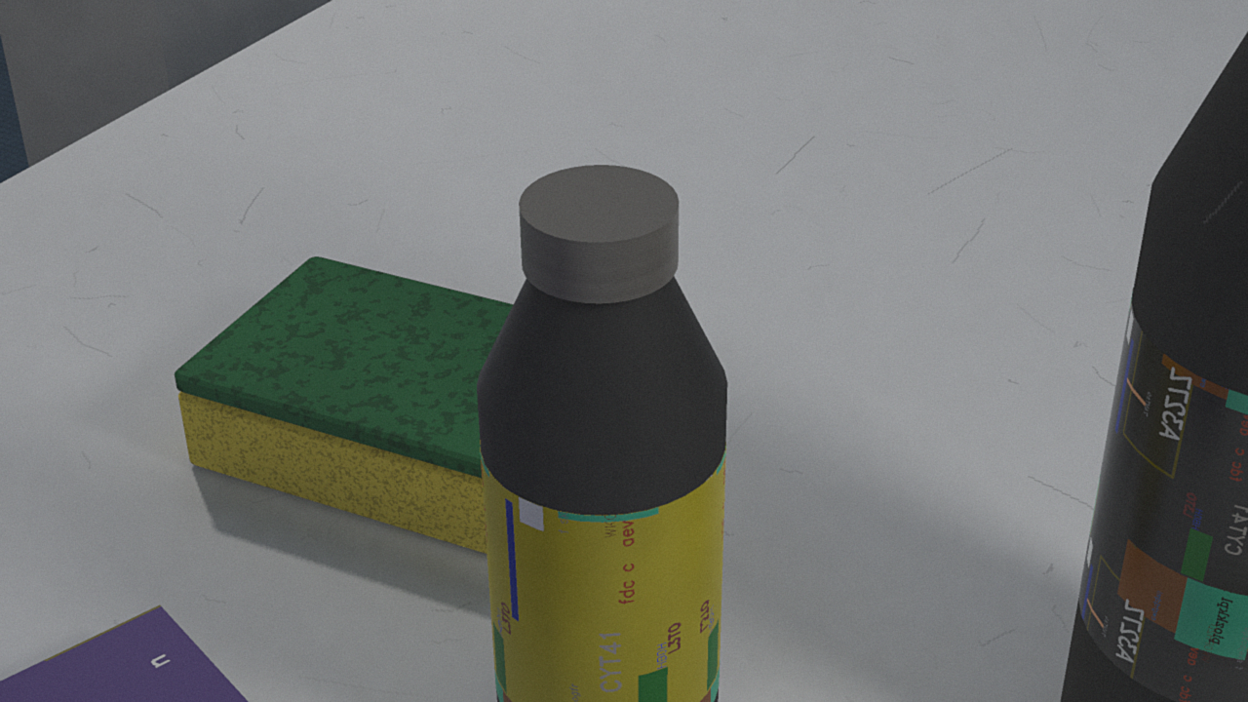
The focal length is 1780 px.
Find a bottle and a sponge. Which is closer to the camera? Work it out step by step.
Bottle: at (603, 454), depth ≈ 33.5 cm
Sponge: at (351, 397), depth ≈ 46.2 cm
Comparison: 33.5 < 46.2
Closer: bottle
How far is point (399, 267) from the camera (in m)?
0.577
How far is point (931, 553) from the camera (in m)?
0.456
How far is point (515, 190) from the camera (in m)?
0.620
